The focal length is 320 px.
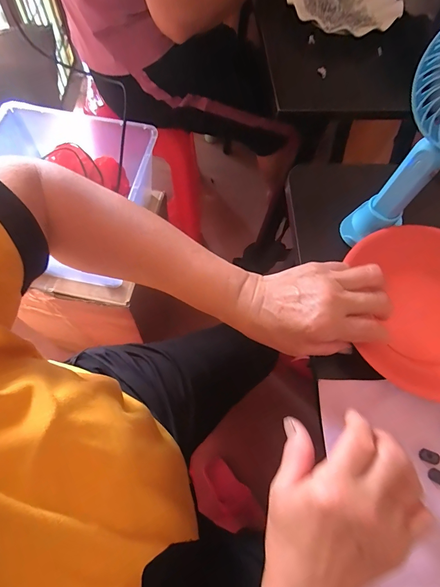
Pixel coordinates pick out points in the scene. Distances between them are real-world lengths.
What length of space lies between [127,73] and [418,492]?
848 mm

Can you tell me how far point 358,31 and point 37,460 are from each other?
711 millimetres

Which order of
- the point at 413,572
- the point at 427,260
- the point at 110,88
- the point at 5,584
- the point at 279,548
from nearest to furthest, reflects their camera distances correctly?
the point at 5,584
the point at 279,548
the point at 413,572
the point at 427,260
the point at 110,88

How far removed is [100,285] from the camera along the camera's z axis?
2.041ft

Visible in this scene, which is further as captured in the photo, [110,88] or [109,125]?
[110,88]

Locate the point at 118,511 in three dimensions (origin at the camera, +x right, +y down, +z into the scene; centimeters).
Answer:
(-6.4, 13.6, 18.4)

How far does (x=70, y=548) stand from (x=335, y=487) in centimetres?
16.9

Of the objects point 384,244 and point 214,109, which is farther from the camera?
point 214,109

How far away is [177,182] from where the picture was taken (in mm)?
1010

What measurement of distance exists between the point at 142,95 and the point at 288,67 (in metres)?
0.33

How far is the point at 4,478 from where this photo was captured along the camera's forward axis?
0.14m

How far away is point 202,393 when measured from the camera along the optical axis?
0.52m

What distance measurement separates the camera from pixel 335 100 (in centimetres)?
62.5

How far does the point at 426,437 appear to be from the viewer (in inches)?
12.07

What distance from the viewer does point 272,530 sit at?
0.23 m

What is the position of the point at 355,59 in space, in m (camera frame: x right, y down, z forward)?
(0.219, -0.377, 0.582)

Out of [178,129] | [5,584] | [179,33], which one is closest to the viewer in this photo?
[5,584]

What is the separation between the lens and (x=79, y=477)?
169mm

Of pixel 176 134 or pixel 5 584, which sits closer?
pixel 5 584

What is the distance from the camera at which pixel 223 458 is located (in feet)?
3.06

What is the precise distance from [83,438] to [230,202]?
136.4cm

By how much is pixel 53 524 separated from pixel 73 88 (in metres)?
1.63

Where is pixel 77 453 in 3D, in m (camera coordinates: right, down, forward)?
(-0.083, 0.094, 0.174)
